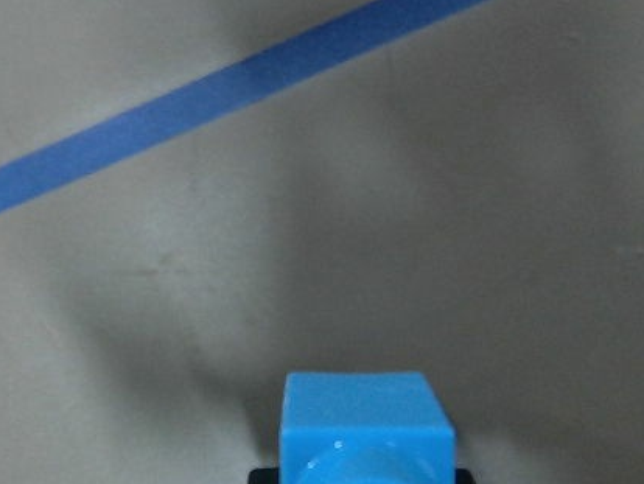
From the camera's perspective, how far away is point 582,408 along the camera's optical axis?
175 millimetres

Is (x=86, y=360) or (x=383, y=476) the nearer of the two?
(x=383, y=476)

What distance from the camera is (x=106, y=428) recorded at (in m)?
0.178

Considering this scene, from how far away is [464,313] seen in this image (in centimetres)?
17.3

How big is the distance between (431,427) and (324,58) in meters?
0.086

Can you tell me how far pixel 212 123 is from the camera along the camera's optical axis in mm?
169

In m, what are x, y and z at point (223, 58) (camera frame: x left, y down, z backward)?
(0.023, -0.043, -0.168)

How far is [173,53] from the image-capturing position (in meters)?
0.168

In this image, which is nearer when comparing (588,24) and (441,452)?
(441,452)

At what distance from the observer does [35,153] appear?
6.72 inches

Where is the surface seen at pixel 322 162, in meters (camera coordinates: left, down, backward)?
(0.000, -0.019, -0.170)

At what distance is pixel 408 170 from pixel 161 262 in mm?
63

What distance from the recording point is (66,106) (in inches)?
6.68

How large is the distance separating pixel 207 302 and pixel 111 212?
0.032m

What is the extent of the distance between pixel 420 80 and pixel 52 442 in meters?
0.126

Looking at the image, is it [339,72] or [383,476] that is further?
[339,72]

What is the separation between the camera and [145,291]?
17.4 cm

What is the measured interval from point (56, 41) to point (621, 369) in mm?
155

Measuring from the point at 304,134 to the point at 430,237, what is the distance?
38mm

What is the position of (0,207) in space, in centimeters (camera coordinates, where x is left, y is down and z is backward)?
(7.7, -0.8, -17.2)

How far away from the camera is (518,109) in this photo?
0.551 ft
